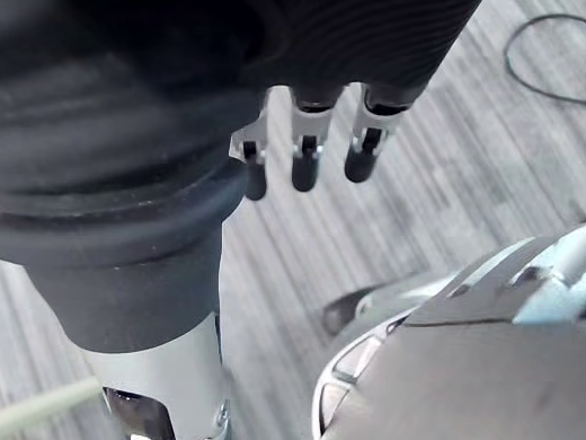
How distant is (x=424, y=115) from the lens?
631 mm

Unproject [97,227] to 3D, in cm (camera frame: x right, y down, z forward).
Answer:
(-4.6, 0.2, 8.0)

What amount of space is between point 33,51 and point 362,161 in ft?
0.382

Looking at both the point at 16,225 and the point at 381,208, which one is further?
the point at 381,208

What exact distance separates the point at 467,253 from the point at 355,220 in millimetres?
195

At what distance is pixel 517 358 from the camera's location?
0.158 metres

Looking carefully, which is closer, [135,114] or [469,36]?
[135,114]

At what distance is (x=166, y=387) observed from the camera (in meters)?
0.134

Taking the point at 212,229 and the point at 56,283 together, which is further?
the point at 56,283

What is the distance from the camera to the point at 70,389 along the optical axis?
66.2cm

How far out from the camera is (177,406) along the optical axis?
0.142 meters

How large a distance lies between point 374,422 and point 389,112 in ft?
0.599

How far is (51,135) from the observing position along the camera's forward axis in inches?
2.15

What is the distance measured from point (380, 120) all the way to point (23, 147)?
91 mm

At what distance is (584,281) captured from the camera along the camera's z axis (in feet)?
0.418

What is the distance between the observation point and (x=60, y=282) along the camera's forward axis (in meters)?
0.097

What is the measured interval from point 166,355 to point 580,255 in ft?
0.559

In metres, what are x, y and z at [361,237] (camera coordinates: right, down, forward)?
(0.123, 0.032, 0.614)

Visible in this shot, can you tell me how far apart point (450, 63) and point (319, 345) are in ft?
1.857

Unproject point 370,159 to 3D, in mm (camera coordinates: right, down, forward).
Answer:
(32, -25, 143)

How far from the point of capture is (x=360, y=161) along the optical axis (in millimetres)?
142

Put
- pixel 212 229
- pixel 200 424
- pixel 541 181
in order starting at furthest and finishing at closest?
pixel 541 181, pixel 200 424, pixel 212 229

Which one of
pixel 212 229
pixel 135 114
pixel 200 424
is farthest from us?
pixel 200 424
